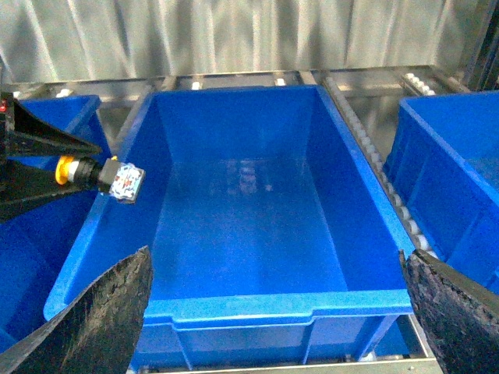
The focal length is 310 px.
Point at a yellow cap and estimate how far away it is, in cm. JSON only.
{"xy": [65, 161], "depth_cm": 25.8}
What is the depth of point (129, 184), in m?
0.28
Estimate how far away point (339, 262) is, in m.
0.52
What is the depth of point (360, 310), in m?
0.29
